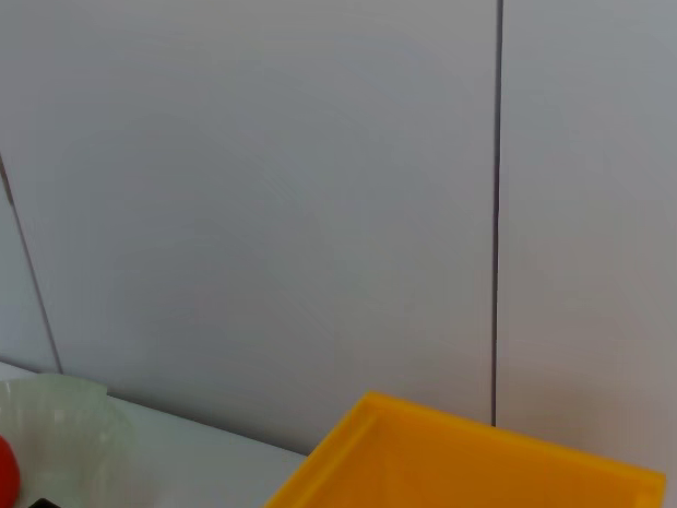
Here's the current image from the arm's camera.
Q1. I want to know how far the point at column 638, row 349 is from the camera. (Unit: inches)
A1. Estimated at 13.7in.

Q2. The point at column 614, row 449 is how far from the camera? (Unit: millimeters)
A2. The camera is 379mm from the point at column 614, row 449.

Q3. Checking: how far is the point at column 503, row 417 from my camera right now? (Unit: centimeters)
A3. 40.7cm, roughly.

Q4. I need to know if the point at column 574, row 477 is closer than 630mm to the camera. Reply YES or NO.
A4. YES

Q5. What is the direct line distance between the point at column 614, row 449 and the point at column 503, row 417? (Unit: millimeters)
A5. Approximately 63mm.

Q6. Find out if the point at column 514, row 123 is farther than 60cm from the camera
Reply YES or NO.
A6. NO

